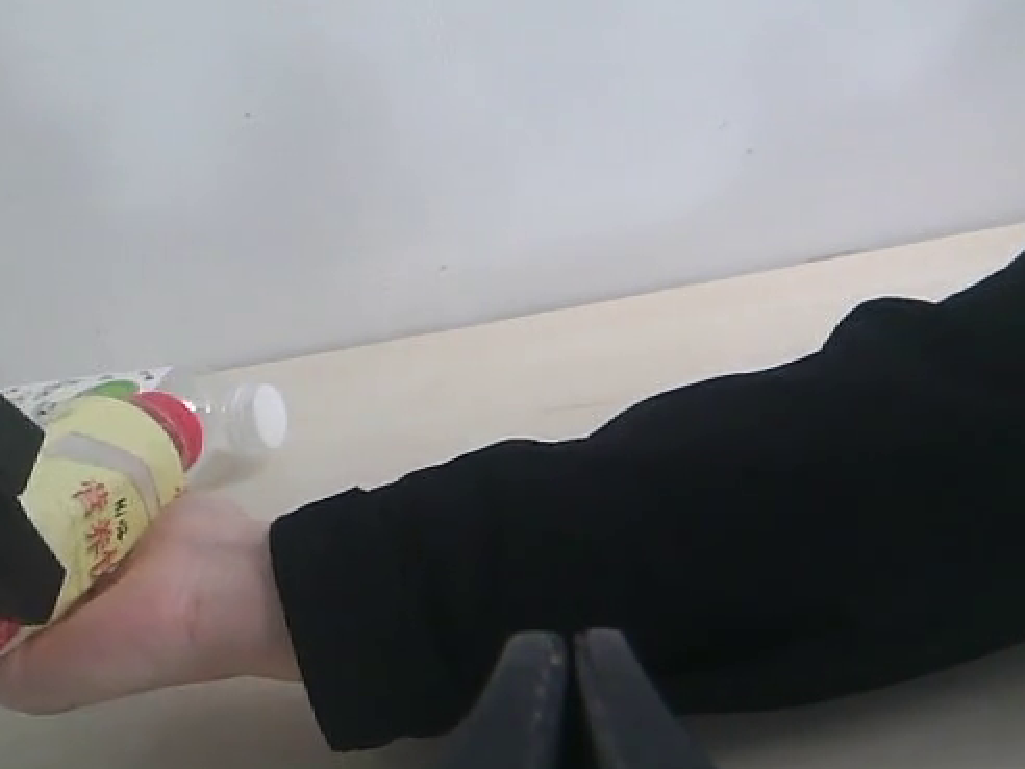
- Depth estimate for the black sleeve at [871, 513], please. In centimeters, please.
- approx. 29.1 centimeters
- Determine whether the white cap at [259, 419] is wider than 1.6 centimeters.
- yes
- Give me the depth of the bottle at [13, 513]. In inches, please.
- approx. 10.9 inches
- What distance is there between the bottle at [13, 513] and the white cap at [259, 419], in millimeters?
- approx. 282 millimeters
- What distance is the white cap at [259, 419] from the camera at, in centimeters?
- approx. 55.8 centimeters
